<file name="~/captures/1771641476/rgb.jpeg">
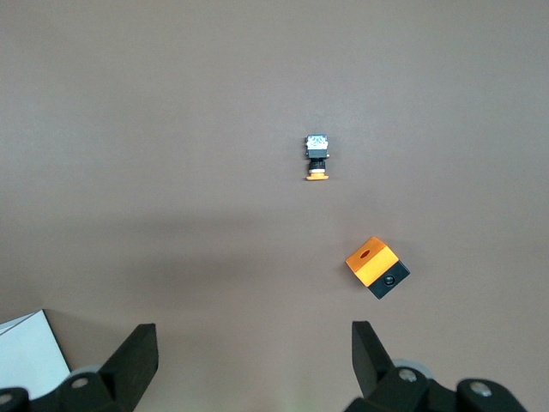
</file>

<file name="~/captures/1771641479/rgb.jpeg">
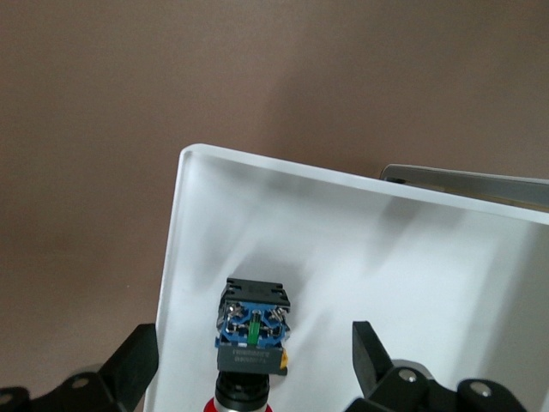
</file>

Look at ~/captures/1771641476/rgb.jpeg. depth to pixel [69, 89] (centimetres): 58
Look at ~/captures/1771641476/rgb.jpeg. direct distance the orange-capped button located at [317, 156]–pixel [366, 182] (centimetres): 11
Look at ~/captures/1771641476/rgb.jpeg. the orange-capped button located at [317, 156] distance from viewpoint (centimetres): 57
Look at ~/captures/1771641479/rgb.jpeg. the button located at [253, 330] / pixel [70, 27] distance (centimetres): 29
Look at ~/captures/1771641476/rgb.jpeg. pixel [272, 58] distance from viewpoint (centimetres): 57
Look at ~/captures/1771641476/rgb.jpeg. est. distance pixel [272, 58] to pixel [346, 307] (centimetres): 48
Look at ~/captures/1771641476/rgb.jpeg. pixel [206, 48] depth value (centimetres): 57
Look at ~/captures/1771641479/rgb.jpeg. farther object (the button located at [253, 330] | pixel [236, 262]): pixel [236, 262]
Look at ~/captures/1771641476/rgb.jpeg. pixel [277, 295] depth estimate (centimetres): 63
